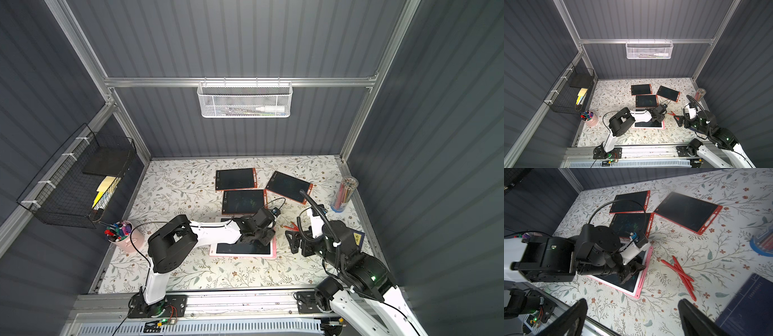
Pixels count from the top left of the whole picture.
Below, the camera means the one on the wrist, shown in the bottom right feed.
1. Given the gripper's current pointing direction, how far ahead of the fingertips is the tablet seen at [638, 291]?
Roughly 0.166 meters ahead of the tips.
2. Please say if the tablet seen at [638, 291] is on the left or right of the tool.
Right for the tablet seen at [638, 291].
